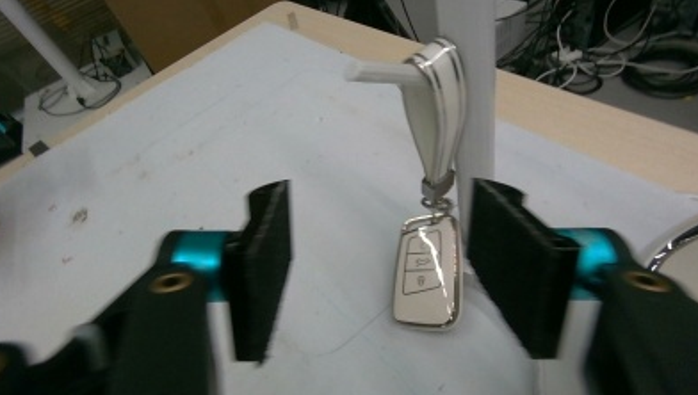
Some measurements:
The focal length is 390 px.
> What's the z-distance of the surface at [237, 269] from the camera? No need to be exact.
0.07 m
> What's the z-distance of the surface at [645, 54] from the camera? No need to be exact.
1.32 m
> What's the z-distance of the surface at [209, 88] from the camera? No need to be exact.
0.50 m
